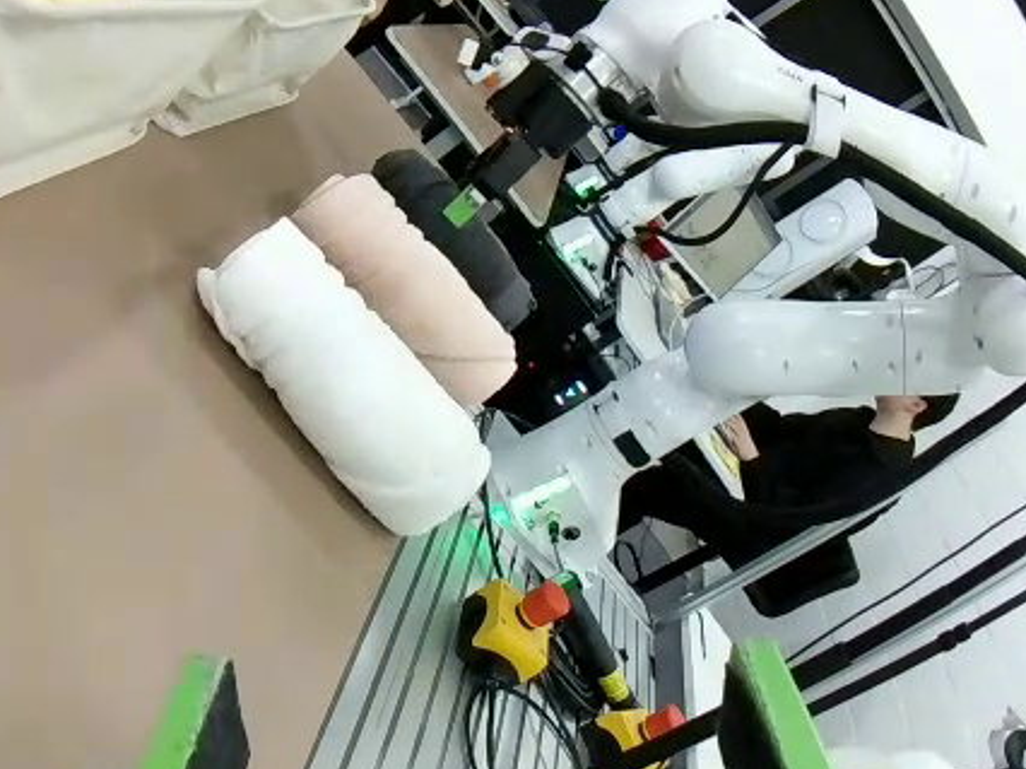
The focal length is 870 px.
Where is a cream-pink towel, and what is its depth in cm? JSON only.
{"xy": [405, 280], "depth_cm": 66.6}
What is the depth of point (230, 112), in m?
0.665
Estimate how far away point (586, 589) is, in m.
1.073
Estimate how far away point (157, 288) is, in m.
0.488
